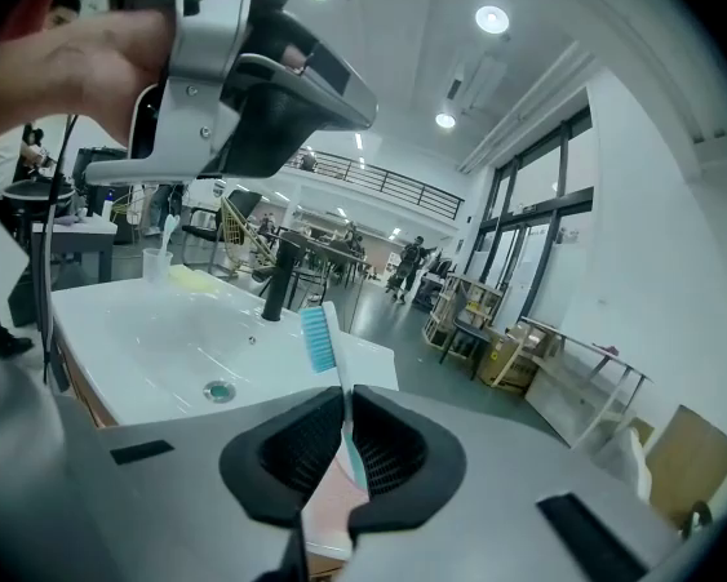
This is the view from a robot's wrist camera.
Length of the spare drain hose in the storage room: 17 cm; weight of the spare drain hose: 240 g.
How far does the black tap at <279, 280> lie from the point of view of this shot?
0.36 meters
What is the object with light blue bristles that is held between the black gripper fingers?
The object is a toothbrush.
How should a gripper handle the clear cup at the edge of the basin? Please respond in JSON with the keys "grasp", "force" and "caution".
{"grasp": "Hold the cup by its sides and keep it upright", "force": "gentle", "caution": "Avoid tipping it, as there is an item standing inside"}
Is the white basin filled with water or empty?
The white basin is empty.
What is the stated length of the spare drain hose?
The stated length of the spare drain hose is 17 cm.
